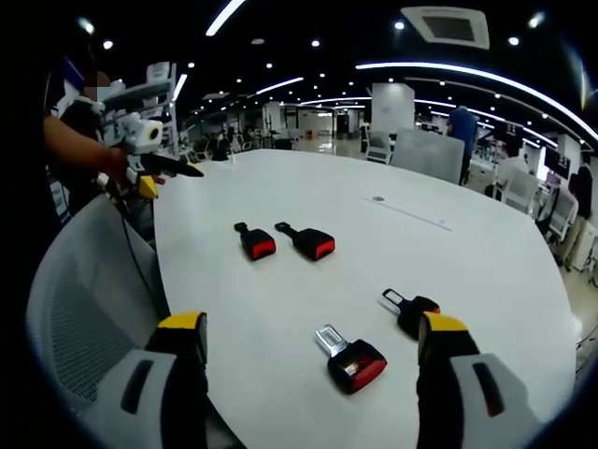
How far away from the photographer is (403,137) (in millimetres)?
1048

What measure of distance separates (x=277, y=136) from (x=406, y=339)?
642.4 cm

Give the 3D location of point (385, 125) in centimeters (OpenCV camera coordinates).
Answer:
(201.3, -267.5, 425.1)

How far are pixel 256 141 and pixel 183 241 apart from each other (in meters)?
5.938

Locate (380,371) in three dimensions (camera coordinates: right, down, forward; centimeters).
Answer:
(7.6, 14.3, 15.4)

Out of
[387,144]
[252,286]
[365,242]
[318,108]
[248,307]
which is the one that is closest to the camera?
[248,307]

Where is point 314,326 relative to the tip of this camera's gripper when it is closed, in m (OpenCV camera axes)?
(0.006, 0.057, 0.100)

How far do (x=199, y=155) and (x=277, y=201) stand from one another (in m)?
5.441

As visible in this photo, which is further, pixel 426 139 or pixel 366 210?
pixel 426 139

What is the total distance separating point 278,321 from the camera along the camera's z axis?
9.20 inches

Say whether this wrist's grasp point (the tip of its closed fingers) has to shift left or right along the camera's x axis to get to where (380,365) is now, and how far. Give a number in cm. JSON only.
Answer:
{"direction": "right", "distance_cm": 6.9}

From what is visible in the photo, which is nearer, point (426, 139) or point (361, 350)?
point (361, 350)

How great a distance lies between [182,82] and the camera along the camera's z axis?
9.893 ft

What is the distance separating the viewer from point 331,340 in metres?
0.203

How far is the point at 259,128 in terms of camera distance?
5857 millimetres

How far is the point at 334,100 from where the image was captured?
5472mm

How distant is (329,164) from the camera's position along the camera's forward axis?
1056 mm

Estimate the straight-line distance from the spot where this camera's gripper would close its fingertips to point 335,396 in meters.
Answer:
0.108

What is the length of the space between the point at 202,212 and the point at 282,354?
489 mm

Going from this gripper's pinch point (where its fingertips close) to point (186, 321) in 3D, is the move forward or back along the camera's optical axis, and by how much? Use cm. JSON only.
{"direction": "back", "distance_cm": 3.6}

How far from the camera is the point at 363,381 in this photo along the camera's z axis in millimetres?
142

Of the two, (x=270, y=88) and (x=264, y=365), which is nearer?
(x=264, y=365)

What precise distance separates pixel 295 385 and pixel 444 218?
1.831 ft

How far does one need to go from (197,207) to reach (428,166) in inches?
46.05

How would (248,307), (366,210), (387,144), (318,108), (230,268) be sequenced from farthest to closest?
(318,108), (387,144), (366,210), (230,268), (248,307)

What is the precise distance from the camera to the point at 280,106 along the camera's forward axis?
567.7 cm

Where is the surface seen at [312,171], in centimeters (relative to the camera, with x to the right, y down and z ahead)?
(3.0, -28.0, 90.6)
